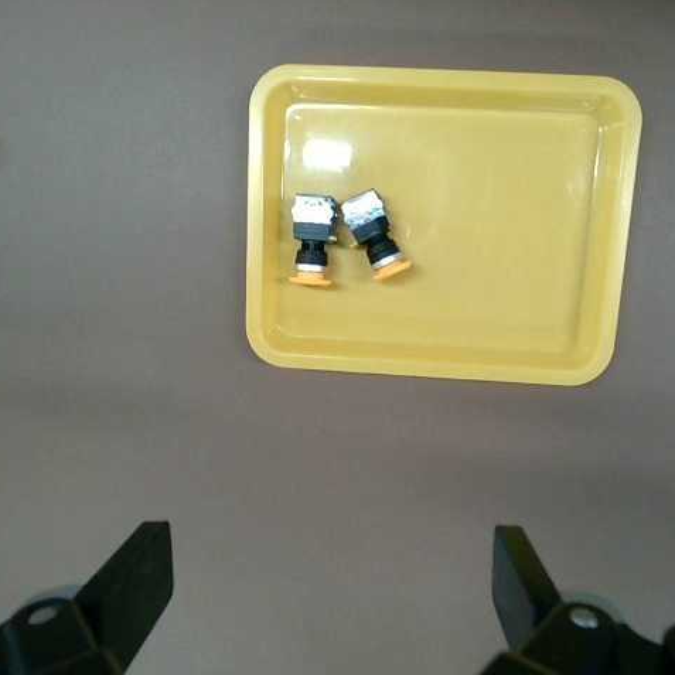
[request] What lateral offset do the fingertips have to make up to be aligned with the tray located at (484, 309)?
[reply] 0.118 metres to the right
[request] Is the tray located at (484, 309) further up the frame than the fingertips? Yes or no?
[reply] yes
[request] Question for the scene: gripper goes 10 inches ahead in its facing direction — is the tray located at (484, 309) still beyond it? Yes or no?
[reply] yes
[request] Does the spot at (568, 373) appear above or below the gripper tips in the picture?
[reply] above
